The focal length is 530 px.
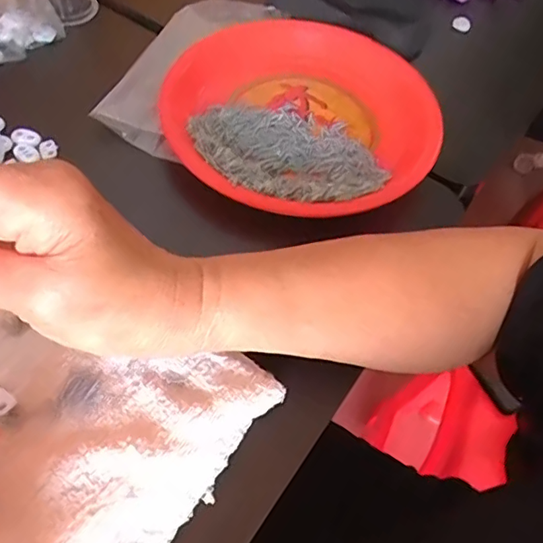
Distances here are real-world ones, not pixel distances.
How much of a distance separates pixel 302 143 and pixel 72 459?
291 mm

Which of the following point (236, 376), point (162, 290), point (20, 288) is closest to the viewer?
point (20, 288)

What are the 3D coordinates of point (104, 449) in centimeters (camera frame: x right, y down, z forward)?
(-8.3, 8.9, 26.3)

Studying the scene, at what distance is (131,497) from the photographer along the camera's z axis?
252 millimetres

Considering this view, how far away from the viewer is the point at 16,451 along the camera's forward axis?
264 millimetres

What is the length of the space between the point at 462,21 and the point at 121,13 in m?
0.373

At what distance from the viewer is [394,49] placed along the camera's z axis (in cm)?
49.4

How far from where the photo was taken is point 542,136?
1.092m

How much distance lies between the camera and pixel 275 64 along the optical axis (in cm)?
47.3

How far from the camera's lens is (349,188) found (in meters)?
0.401

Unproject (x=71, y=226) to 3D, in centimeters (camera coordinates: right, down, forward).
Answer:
(-7.3, -1.7, 19.4)

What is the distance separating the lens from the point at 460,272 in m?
0.311

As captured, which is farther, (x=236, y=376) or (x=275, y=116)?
(x=275, y=116)

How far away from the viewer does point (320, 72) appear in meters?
0.488

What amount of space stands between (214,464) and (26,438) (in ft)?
0.317

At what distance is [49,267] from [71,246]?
11 mm

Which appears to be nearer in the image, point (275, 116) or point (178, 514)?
point (178, 514)

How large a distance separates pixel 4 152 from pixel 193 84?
154 millimetres

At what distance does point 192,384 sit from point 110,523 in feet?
0.259

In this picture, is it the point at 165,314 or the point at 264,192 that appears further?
the point at 264,192

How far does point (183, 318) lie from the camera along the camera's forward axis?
0.758 ft

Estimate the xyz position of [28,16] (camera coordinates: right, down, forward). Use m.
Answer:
(-0.225, -0.237, 0.489)

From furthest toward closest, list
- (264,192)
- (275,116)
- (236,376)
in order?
(275,116)
(264,192)
(236,376)
